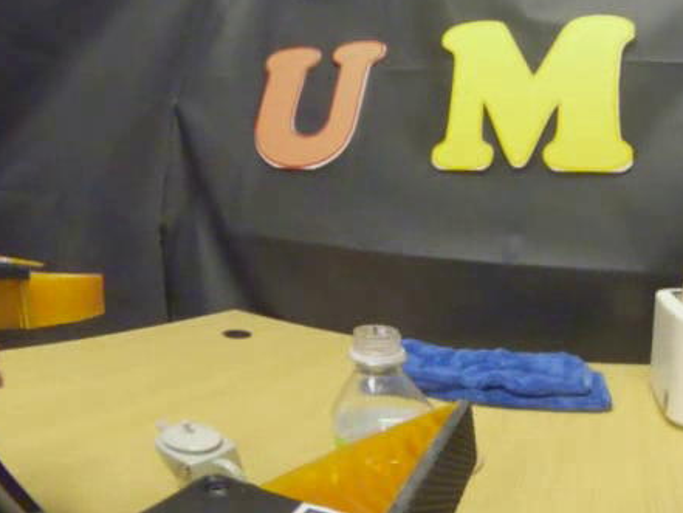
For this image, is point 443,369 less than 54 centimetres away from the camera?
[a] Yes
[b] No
b

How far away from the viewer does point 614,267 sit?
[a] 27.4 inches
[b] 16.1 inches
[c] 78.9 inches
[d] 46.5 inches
a

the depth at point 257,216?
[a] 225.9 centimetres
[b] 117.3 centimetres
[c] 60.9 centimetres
b

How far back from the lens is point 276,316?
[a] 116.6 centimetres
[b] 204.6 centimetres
a

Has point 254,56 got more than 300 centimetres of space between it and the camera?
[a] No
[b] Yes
a

